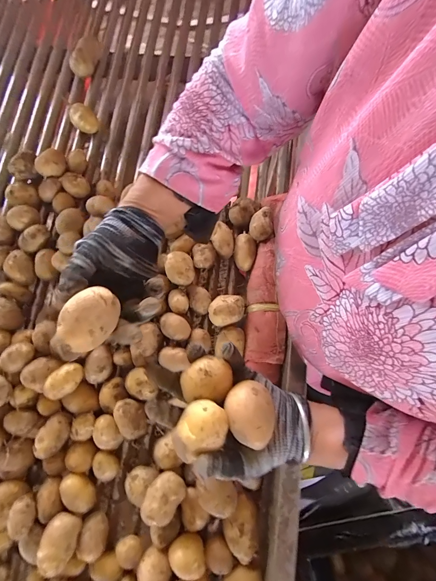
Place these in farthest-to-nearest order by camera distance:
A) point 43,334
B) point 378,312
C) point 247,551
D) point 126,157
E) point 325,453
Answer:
point 126,157 > point 43,334 > point 247,551 > point 325,453 > point 378,312

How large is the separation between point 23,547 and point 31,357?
233mm

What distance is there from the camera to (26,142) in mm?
552

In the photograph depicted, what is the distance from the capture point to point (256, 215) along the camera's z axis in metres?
0.436

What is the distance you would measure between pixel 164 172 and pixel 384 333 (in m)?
0.246

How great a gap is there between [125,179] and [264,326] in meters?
0.354

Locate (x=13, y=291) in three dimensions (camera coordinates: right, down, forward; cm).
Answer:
(-30.9, 0.2, 42.5)

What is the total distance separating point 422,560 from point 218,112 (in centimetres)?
95.4

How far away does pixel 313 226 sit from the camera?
0.750 ft

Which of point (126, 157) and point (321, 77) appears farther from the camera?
point (126, 157)

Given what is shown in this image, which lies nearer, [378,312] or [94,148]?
[378,312]

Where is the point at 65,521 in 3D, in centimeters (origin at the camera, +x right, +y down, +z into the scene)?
(-18.9, 28.7, 33.7)

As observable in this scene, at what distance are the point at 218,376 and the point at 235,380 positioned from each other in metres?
0.028

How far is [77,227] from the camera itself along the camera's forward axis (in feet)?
1.453

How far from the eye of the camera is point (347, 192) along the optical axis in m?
0.195

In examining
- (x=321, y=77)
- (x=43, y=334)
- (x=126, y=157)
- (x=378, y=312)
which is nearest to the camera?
(x=378, y=312)

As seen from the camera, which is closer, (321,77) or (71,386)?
(321,77)

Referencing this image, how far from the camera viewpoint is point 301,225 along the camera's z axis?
0.792ft

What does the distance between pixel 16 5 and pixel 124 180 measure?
0.491 metres

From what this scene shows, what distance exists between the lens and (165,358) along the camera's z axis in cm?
38.5

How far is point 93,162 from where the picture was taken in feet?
1.702

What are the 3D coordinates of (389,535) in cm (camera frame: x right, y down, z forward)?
(27.7, 39.8, 44.9)

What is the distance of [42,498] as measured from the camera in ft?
1.140
